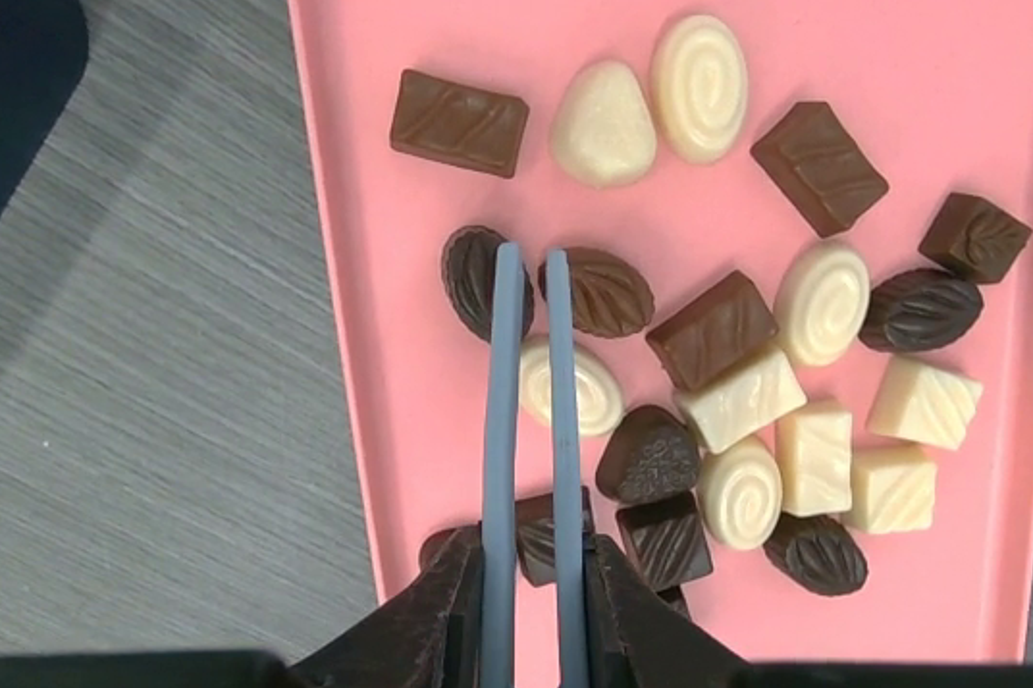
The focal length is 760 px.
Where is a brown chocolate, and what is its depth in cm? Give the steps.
Position in the image: (812, 158)
Opposite edges: (781, 120), (860, 214)
Span in pixels = sqrt((860 - 781)**2 + (214 - 120)**2) = 123 px
Real span ~ 3.5 cm
Depth = focal length * real span / span in pixels = 760 * 3.5 / 123 = 21.6 cm
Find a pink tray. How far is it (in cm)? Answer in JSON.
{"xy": [958, 95], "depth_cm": 22.1}
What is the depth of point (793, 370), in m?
0.226
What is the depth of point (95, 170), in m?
0.207
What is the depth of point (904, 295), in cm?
22.5
